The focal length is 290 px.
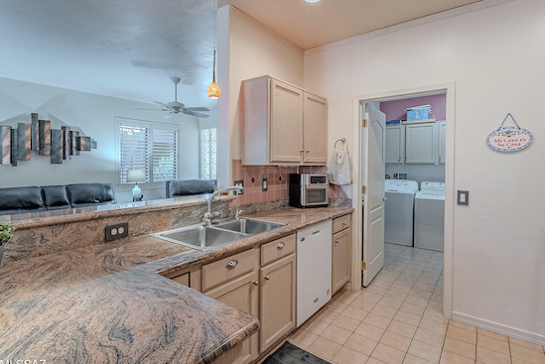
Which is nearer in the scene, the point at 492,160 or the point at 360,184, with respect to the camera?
the point at 492,160

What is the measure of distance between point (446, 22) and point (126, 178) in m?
6.04

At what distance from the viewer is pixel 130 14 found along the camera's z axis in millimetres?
2609

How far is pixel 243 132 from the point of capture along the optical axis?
8.62ft

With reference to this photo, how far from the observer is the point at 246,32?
261 centimetres

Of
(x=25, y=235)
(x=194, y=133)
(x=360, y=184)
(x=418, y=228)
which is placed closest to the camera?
(x=25, y=235)

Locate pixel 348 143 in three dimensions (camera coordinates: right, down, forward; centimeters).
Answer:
(83, -42, 309)

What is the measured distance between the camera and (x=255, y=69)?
8.94 feet

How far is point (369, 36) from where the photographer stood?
2.89 m

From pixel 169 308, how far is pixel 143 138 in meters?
6.21

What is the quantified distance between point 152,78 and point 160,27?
199cm

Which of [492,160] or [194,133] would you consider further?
[194,133]

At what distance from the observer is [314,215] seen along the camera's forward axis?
2.65 meters

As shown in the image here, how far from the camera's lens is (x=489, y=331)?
2376mm

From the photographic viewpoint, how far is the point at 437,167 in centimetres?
485

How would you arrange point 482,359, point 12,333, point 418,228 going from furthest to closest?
point 418,228 > point 482,359 > point 12,333

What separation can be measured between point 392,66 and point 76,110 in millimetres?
5517

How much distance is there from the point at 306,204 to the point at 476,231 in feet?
4.95

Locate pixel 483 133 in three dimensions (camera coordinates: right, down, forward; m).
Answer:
(1.74, -0.40, 2.34)

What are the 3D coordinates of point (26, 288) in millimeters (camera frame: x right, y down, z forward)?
(-948, 408, 1144)

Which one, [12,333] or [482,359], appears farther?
[482,359]

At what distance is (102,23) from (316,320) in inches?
135

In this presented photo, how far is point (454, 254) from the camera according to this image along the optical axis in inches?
99.4
